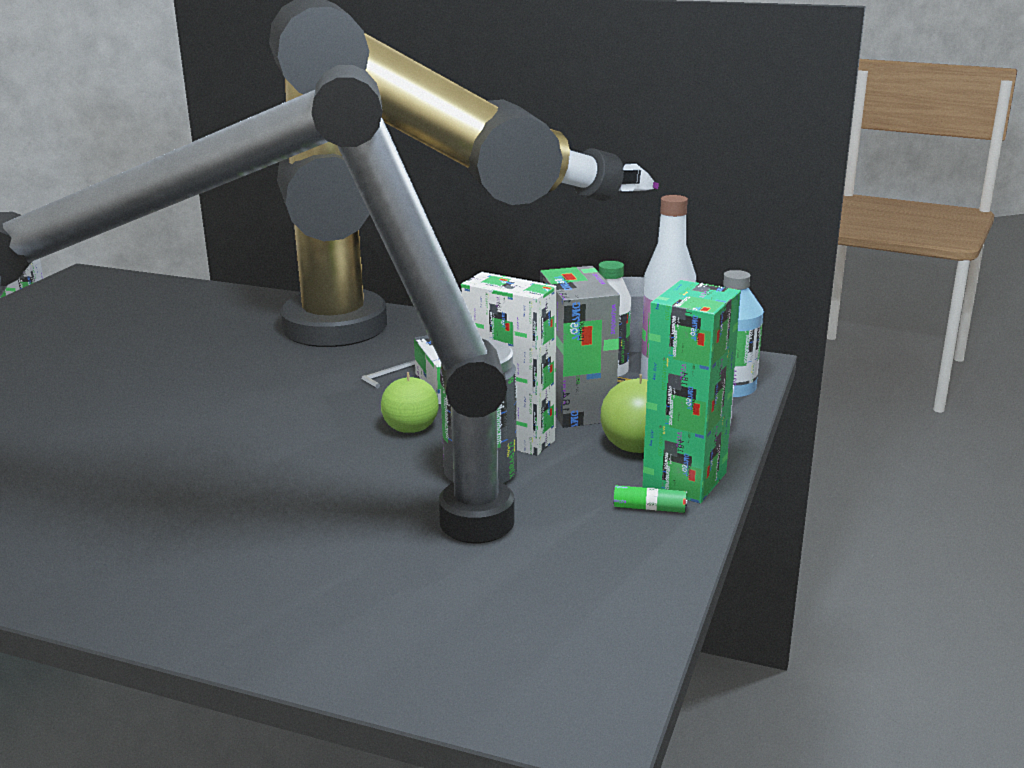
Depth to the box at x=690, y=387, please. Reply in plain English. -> Looks like 3.5 feet.
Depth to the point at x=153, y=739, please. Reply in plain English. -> Looks like 6.4 feet.
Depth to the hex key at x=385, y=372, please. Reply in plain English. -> Looks like 4.6 feet.
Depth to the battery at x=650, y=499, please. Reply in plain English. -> Looks like 3.6 feet.
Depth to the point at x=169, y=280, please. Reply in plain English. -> Looks like 5.7 feet.
